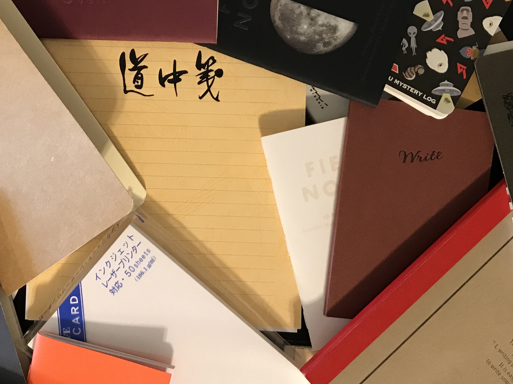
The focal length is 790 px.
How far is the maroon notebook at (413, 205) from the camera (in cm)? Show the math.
Edge pixels: (381, 100), (353, 317)
Real size ~ 14.1 cm
Apparent size = sqrt((381 - 353)**2 + (317 - 100)**2) = 219 px
Depth = focal length * real size / apparent size = 790 * 14.1 / 219 = 50.9 cm
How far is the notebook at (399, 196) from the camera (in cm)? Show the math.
Edge pixels: (381, 100), (352, 318)
Real size ~ 14.3 cm
Apparent size = sqrt((381 - 352)**2 + (318 - 100)**2) = 220 px
Depth = focal length * real size / apparent size = 790 * 14.3 / 220 = 51.4 cm
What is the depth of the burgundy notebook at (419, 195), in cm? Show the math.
Edge pixels: (351, 101), (351, 318)
Real size ~ 14.0 cm
Apparent size = 318 - 101 = 217 px
Depth = focal length * real size / apparent size = 790 * 14.0 / 217 = 51.0 cm
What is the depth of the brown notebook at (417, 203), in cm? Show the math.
Edge pixels: (381, 100), (352, 318)
Real size ~ 14.2 cm
Apparent size = sqrt((381 - 352)**2 + (318 - 100)**2) = 220 px
Depth = focal length * real size / apparent size = 790 * 14.2 / 220 = 51.0 cm
